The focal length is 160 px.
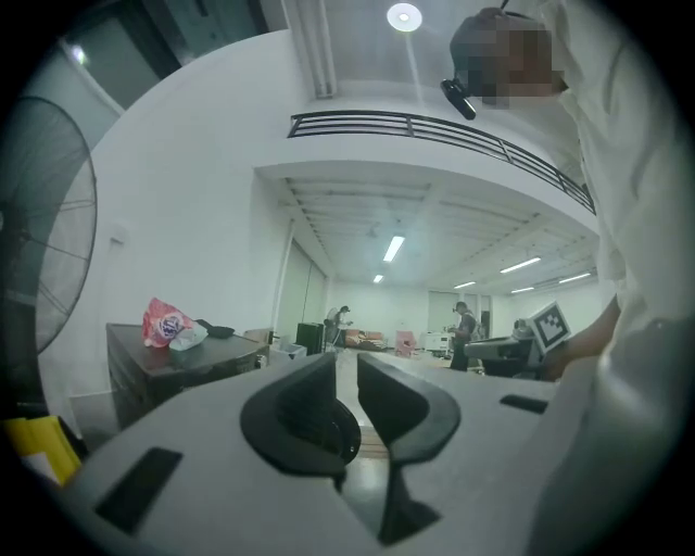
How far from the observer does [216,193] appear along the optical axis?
107.7cm

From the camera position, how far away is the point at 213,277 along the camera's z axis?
1.178 metres

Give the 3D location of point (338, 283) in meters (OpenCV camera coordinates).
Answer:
(-0.417, 0.427, 7.095)

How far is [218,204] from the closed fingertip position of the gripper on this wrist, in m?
1.645

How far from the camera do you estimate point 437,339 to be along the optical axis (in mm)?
6007

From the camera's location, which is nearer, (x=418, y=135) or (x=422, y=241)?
(x=418, y=135)

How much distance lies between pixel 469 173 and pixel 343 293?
618.0cm

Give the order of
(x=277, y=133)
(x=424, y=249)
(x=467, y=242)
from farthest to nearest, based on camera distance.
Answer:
1. (x=424, y=249)
2. (x=467, y=242)
3. (x=277, y=133)

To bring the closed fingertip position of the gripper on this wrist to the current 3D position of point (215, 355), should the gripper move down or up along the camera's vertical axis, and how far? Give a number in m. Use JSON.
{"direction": "down", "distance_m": 0.238}

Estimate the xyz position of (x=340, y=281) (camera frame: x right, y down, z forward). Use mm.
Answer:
(-324, 334, 7130)

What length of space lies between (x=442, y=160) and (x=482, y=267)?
13.859ft

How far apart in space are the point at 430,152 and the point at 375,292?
599.0 centimetres

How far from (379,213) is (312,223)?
1.325 meters

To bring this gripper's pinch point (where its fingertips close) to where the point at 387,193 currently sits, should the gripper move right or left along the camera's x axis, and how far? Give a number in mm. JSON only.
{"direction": "right", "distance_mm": 529}

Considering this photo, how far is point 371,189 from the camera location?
2.031 meters

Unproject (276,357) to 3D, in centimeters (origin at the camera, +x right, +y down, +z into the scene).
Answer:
(-83.8, 98.4, 171.1)

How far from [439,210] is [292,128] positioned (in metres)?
2.436

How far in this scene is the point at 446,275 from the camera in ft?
16.845

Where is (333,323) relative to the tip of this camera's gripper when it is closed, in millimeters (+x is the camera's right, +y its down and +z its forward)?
(-392, 1298, 4285)

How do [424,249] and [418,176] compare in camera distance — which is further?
[424,249]

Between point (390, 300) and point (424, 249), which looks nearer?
point (424, 249)

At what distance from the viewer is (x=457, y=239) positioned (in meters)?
2.936

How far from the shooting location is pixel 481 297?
22.676 ft

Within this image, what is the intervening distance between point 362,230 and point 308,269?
1928 millimetres

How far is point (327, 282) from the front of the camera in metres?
6.440

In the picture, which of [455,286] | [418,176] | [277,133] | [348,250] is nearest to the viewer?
[418,176]

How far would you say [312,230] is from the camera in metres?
3.345
